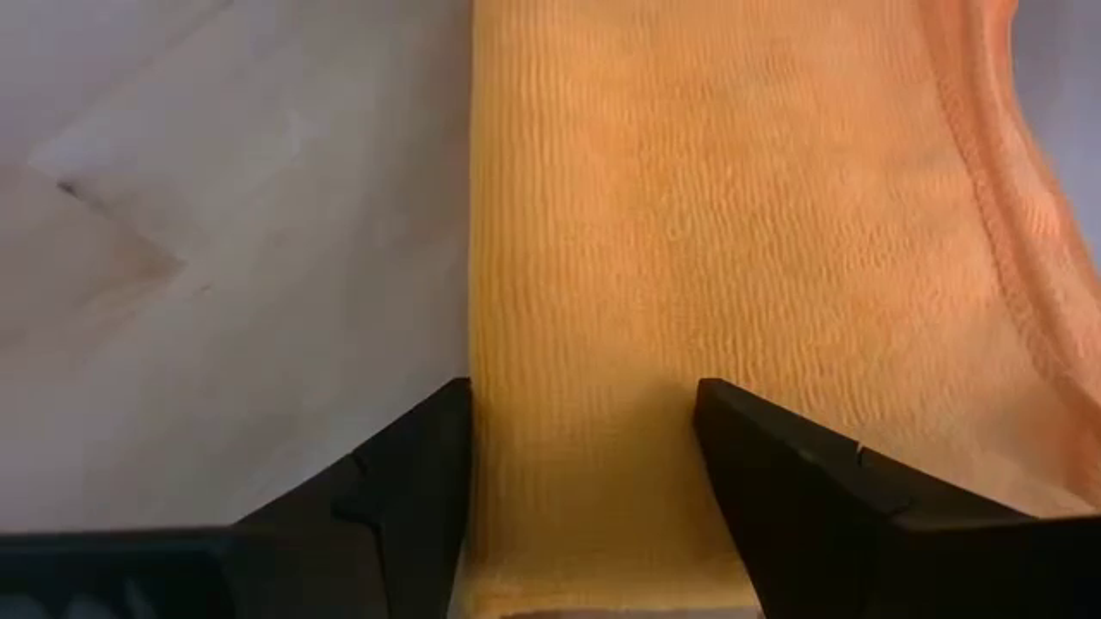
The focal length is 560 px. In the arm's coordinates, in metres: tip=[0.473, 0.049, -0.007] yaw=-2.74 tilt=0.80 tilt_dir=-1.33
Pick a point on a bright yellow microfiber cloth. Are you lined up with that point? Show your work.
Bright yellow microfiber cloth: pixel (775, 222)
Where the gripper would land, going straight down: (603, 404)
Error right in the picture ~ 0.042 m
Error up in the picture ~ 0.044 m
Picture right, in the arm's axes = (cos(yaw), sin(yaw)) = (cos(-2.74), sin(-2.74)) = (-0.920, -0.391)
Picture up, in the arm's axes = (-sin(yaw), cos(yaw)) = (0.391, -0.920)
Move = error right * picture right + error up * picture up = 0.042 * (-0.920, -0.391) + 0.044 * (0.391, -0.920) = (-0.021, -0.057) m
New position = tip + move = (0.473, 0.049) + (-0.021, -0.057) = (0.452, -0.008) m
Length of the move = sqrt((-0.021)**2 + (-0.057)**2) = 0.061 m
Lined up (within 0.02 m)? 0.061 >= 0.02, so no
